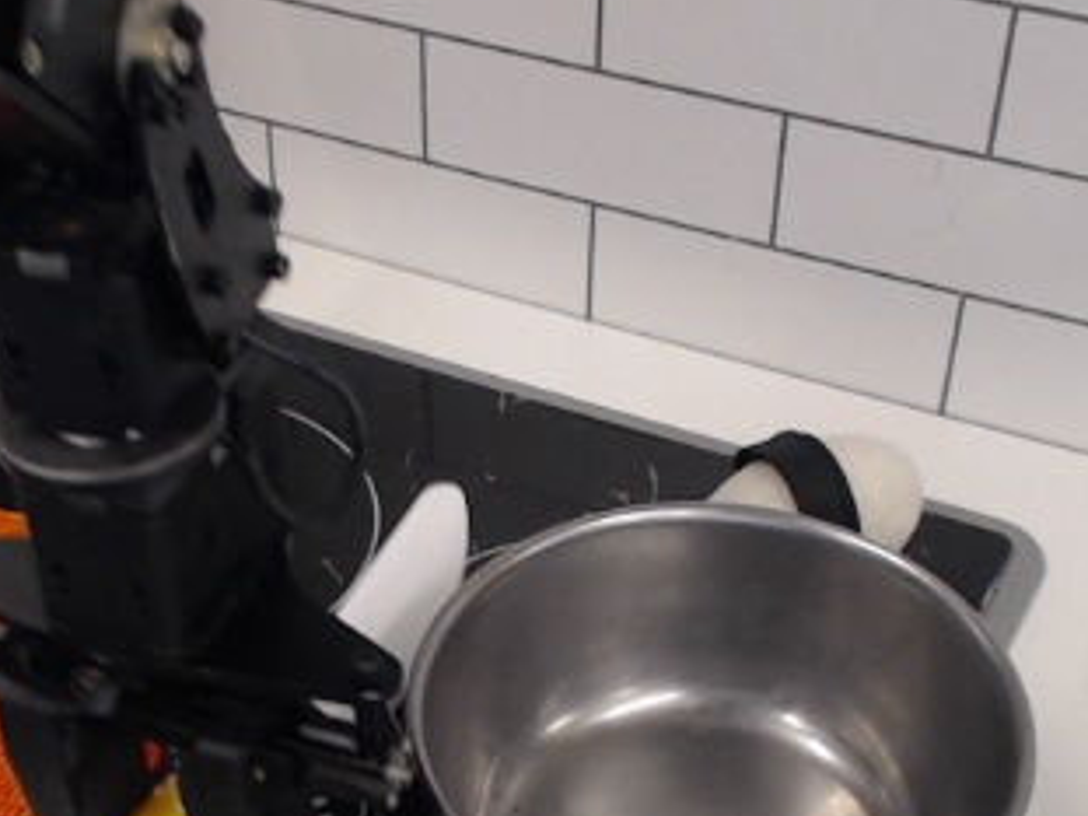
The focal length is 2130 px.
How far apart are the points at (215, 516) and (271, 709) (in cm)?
3.6
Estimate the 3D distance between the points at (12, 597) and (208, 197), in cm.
9.2
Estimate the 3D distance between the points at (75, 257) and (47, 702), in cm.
9.9
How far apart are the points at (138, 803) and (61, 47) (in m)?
0.19
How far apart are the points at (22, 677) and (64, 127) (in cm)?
12.7
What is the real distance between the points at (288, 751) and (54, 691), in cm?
4.7
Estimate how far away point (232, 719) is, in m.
0.38
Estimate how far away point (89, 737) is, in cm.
41.4
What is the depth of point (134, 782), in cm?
43.6
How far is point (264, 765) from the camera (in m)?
0.39
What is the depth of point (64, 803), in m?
0.41
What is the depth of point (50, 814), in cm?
41.5
